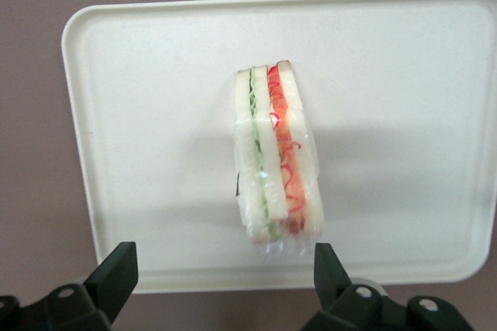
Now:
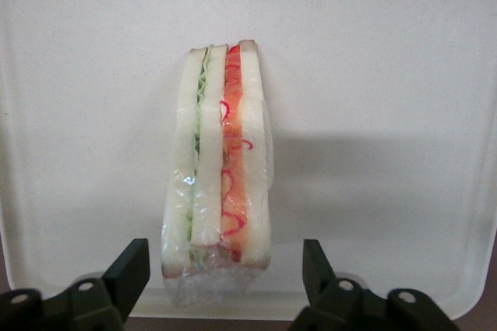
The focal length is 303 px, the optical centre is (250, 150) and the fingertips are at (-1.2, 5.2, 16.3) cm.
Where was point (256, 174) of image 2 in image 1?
[307, 167]
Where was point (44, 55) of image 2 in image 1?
[119, 84]
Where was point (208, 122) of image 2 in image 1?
[264, 130]
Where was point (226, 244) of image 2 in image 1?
[293, 218]
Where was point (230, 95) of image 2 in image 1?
[278, 108]
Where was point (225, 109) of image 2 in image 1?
[276, 119]
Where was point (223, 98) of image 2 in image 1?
[272, 110]
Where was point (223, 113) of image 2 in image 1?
[274, 122]
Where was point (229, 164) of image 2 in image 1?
[285, 161]
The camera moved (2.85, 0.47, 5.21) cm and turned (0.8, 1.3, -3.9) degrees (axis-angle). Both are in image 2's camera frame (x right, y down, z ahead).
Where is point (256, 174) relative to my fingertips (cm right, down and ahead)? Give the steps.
Same point in image 1: (307, 167)
Lens distortion: small
With the camera's turn undone = (307, 167) rotated by (-0.8, -1.3, 3.9) degrees = (299, 175)
Disparity in x = 299 - 256 = 43 px
Pixels from centre = 299 - 250 = 49 px
Depth = (focal length * move right - pixels from centre * move ahead) / disparity = (303 * 2.85 - 49 * 5.21) / 43 = (863.55 - 255.29) / 43 = 608.26 / 43 = 14.1 cm
Right of the camera = (x - centre x) * depth / focal length = (256 - 250) * 14.1 / 303 = 0.3 cm
Down from the camera = (y - centre y) * depth / focal length = (174 - 150) * 14.1 / 303 = 1.1 cm
Offset = (right, down, depth) - fingertips = (0.3, 1.1, 14.1) - (-1.2, 5.2, 16.3) = (1.5, -4.1, -2.2) cm
Would the fingertips close on that exact spot? no
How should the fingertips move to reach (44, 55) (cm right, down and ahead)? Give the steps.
Same point in image 1: (119, 84)
Lens distortion: small
With the camera's turn undone = (119, 84) rotated by (-0.8, -1.3, 3.9) degrees = (116, 79)
Disparity in x = 116 - 44 = 72 px
Pixels from centre = 116 - 250 = -134 px
Depth = (focal length * move right - pixels from centre * move ahead) / disparity = (303 * 2.85 - (-134) * 5.21) / 72 = (863.55 - (-698.14)) / 72 = 1561.69 / 72 = 21.7 cm
Right of the camera ~ -14.9 cm
Down from the camera ~ -6.9 cm
Offset = (right, down, depth) - fingertips = (-14.9, -6.9, 21.7) - (-1.2, 5.2, 16.3) = (-13.7, -12.1, 5.4) cm
Would the fingertips close on that exact spot? no
